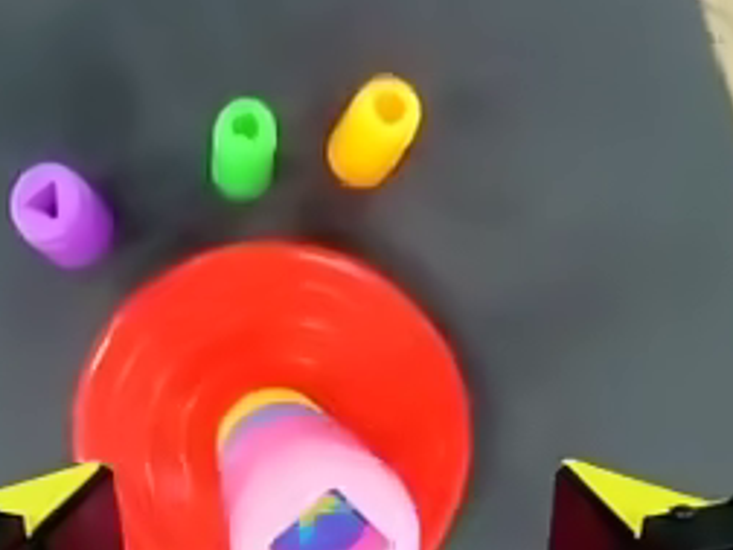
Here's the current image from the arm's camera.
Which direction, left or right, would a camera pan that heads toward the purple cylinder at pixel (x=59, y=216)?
left
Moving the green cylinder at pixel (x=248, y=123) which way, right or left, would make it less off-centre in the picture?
right
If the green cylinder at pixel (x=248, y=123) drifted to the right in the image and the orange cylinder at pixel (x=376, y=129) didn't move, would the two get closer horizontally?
yes
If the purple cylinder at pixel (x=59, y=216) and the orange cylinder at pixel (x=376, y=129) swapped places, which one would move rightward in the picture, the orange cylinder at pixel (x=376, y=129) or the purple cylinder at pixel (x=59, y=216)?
the purple cylinder
